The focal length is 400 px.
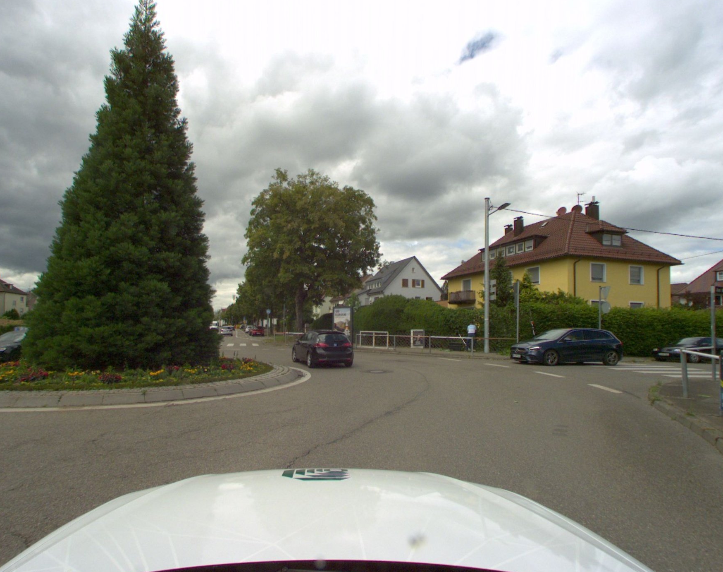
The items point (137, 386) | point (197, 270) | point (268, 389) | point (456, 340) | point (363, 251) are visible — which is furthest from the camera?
point (363, 251)

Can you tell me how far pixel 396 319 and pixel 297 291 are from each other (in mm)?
13334

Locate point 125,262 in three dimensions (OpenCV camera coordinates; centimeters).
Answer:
(-647, -64, 1026)

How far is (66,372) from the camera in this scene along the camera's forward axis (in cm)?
908

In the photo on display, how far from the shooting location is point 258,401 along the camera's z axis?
7765 millimetres

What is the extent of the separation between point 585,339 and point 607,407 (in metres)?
10.5

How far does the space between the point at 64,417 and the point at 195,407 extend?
2.13 meters

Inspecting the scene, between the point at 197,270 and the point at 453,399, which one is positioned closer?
the point at 453,399

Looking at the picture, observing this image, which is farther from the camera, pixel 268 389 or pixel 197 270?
pixel 197 270

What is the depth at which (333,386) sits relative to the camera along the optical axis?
1017 cm

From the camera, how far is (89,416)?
6042 mm

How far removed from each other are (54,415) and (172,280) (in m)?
5.97

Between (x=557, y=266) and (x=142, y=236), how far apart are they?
3026cm

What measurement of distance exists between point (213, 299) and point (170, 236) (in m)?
2.44

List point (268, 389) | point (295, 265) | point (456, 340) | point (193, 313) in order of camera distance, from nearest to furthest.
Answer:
point (268, 389)
point (193, 313)
point (456, 340)
point (295, 265)

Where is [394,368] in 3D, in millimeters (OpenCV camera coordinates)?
(1101, 2987, 14602)

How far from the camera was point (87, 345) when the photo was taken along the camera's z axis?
9265 millimetres

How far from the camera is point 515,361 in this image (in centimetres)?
1913

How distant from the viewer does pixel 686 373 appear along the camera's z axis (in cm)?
1093

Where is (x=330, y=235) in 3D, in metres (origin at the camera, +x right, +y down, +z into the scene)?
(-2.90, -4.18, 34.48)

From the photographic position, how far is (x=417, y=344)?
2514 cm

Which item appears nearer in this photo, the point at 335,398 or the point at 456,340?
the point at 335,398

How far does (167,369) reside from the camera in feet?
32.6
